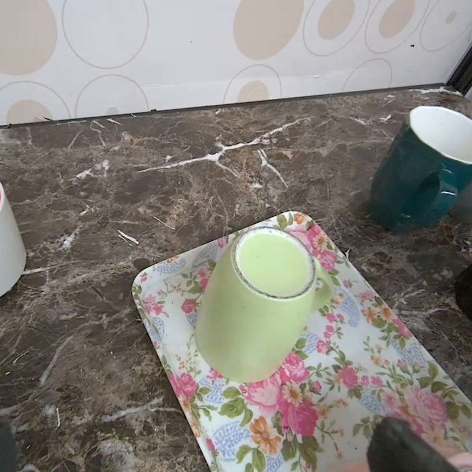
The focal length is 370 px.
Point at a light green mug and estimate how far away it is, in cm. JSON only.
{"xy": [253, 315], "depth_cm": 23.7}
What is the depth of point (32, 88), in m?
0.47
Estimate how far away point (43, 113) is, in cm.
49.7
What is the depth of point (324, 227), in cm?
41.7
